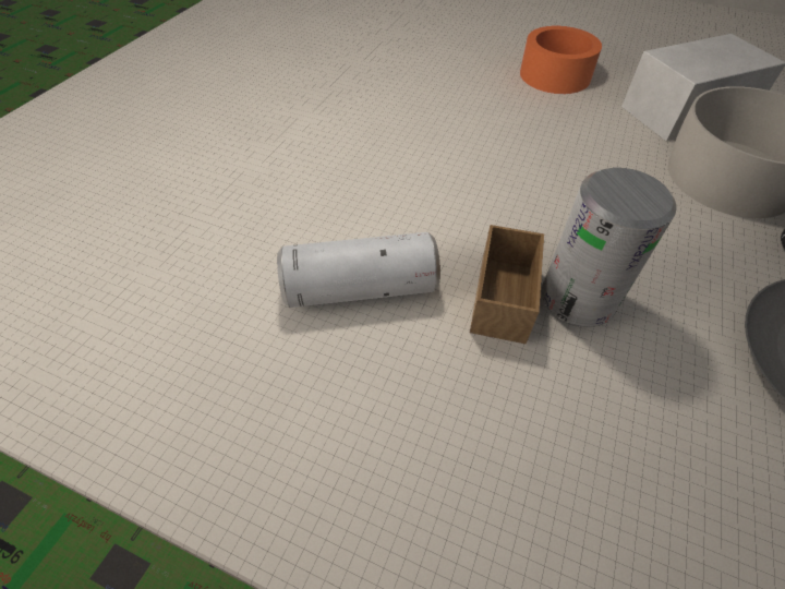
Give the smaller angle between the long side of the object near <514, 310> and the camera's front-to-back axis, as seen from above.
13°.
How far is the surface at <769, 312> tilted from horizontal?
19°.
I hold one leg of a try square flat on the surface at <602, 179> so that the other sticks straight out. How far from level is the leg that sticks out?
90°.
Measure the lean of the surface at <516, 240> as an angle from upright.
0°.
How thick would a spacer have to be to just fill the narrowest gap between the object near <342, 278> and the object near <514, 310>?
0.033 metres.
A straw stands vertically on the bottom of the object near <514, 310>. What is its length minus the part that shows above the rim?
0.042 metres.
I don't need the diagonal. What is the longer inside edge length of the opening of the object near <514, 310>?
0.084 metres.
